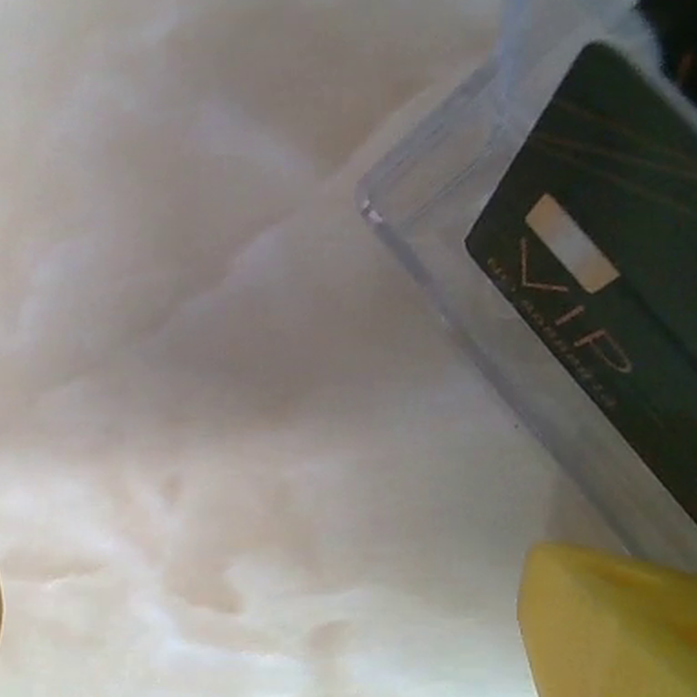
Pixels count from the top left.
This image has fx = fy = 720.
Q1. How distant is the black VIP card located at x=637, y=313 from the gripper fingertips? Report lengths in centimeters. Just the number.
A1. 5.6

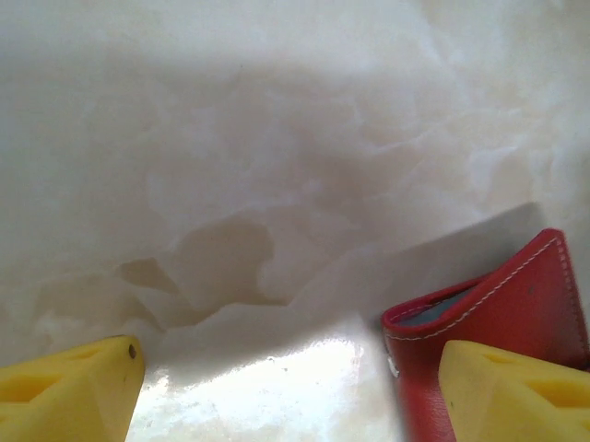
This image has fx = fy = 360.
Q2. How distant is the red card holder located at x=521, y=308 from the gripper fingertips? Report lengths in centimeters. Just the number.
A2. 7.4

